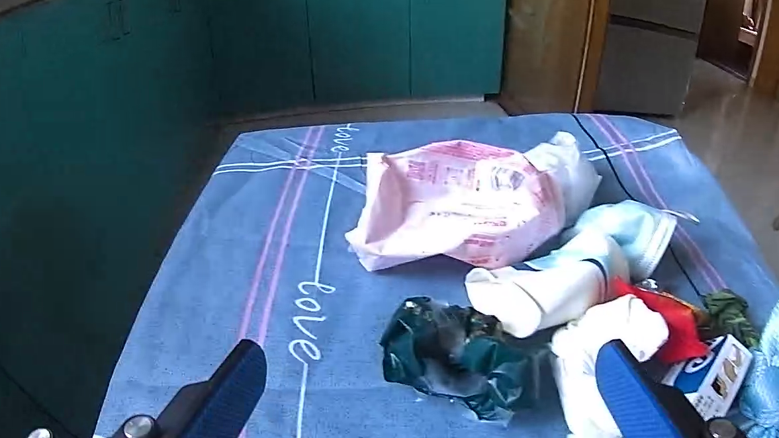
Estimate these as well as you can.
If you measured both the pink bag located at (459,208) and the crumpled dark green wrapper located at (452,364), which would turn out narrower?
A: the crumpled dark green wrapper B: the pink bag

A

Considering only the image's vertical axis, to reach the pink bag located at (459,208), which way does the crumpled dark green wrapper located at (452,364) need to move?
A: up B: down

A

